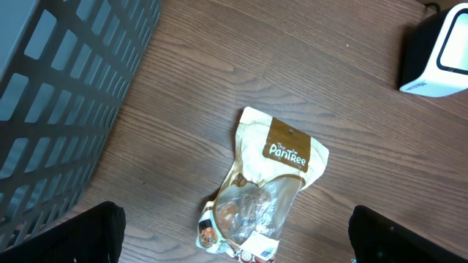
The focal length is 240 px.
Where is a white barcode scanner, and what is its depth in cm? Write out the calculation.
Pixel: (434, 72)
Opposite edges: (433, 14), (433, 96)
Size in the image = 96 - 14 = 82 px
Real size ≈ 13.2 cm
Depth = focal length × real size / size in the image = 240 × 13.2 / 82 = 38.6 cm
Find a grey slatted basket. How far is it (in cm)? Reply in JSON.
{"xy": [74, 41], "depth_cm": 16.1}
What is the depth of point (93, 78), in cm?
21.3
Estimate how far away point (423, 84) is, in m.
0.38
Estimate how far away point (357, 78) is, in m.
0.41
